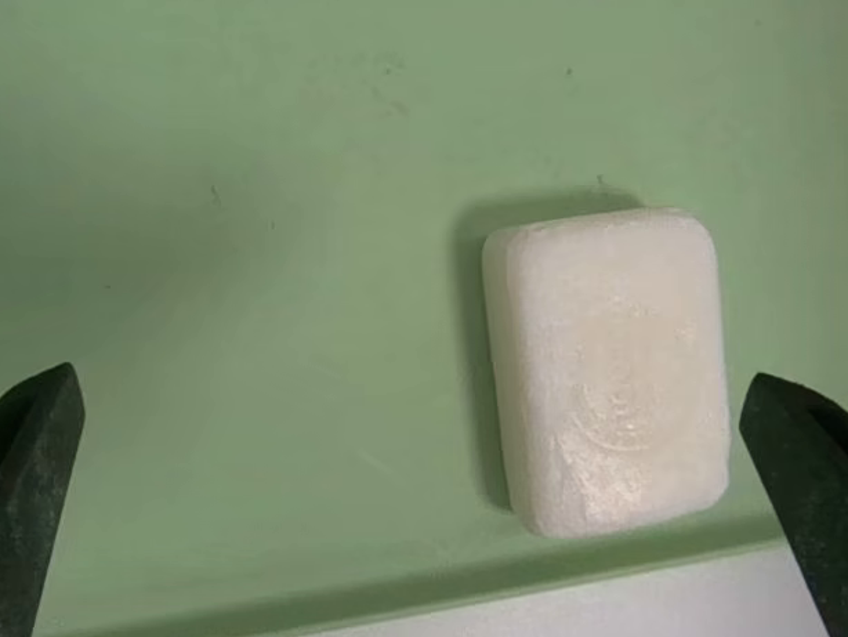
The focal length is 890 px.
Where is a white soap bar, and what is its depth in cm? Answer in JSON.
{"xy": [602, 308], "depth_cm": 23.5}
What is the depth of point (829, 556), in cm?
10.0
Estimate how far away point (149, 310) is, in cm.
24.0
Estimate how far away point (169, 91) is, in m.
0.235
